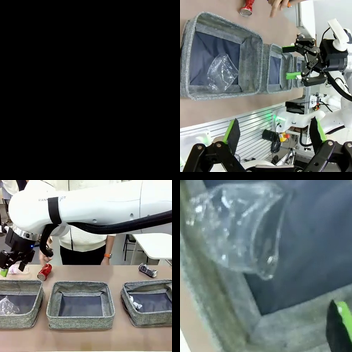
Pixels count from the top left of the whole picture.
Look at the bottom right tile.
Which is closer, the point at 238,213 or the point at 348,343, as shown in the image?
the point at 348,343

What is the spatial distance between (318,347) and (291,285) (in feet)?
0.307

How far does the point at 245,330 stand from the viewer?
371 millimetres

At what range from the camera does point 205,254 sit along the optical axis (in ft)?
1.174

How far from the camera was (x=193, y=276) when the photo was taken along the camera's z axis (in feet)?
1.026

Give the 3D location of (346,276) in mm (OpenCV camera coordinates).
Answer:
(91, 13, 338)

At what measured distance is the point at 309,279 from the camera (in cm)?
35.0

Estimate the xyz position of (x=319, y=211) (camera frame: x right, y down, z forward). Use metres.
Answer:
(0.061, -0.060, 0.337)

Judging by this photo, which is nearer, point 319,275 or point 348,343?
point 348,343

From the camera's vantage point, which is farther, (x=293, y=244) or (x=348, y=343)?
(x=293, y=244)

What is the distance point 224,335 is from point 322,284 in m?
0.124

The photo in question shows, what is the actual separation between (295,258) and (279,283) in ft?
0.116

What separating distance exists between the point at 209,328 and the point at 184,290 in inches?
4.74

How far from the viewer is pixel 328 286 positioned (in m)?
0.345

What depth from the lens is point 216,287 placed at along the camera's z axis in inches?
14.04

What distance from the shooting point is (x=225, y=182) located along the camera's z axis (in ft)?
1.194

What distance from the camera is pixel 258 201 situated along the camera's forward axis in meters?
0.335
